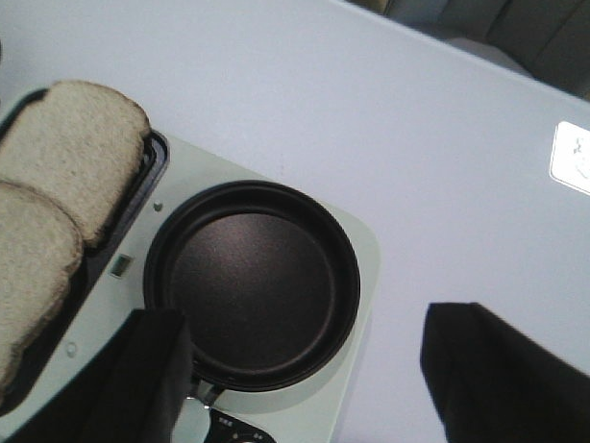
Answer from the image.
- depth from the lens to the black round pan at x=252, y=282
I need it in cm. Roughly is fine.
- Maybe 38 centimeters.
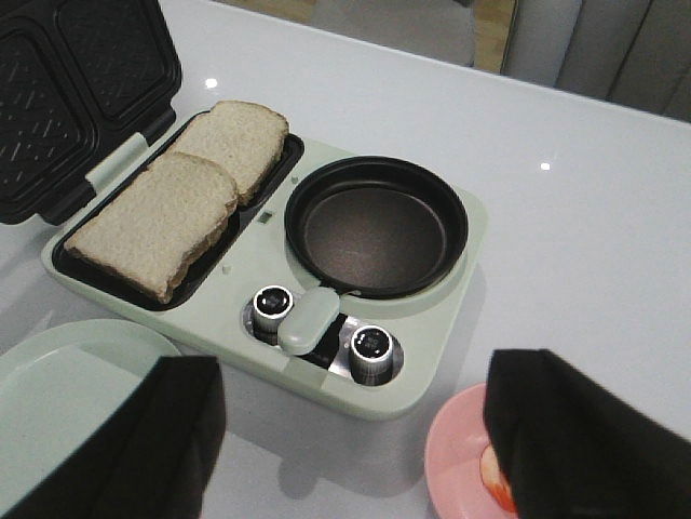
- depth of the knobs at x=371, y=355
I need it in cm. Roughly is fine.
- Maybe 39 centimeters.
